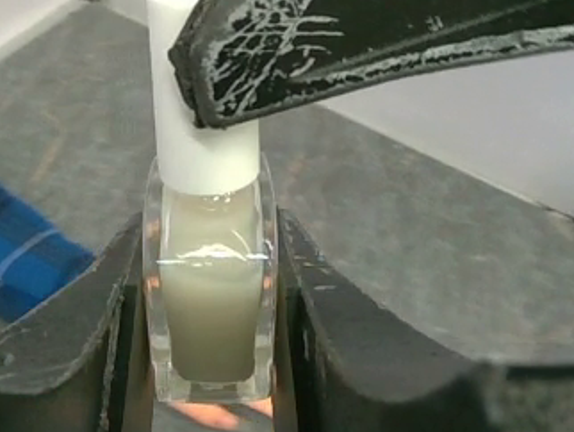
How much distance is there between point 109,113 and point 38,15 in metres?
0.217

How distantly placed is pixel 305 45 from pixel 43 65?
78.0cm

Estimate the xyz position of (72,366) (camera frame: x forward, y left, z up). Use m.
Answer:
(0.073, 0.023, -0.016)

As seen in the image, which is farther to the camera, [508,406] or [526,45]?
[526,45]

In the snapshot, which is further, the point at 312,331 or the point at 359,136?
the point at 359,136

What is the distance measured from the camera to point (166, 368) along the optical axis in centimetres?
11.2

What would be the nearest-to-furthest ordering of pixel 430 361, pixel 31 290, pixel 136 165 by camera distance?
1. pixel 430 361
2. pixel 31 290
3. pixel 136 165

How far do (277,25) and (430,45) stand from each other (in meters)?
0.024

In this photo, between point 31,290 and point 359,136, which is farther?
point 359,136

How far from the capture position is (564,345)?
2.190ft

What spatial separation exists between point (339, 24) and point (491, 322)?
0.610 m

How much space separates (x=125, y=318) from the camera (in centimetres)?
9.5

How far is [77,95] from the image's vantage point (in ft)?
2.561

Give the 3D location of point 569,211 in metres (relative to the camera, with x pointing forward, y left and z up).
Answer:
(0.812, -0.314, 0.007)

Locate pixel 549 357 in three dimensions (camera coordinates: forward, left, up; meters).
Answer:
(0.656, -0.231, -0.123)

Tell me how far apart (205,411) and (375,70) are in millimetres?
487

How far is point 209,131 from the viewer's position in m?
0.102

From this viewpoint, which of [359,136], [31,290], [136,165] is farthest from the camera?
[359,136]

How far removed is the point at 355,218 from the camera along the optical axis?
2.382 feet

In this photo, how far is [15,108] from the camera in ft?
2.465

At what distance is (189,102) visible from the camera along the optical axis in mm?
99

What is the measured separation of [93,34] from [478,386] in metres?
0.892

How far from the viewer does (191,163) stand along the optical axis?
104 mm
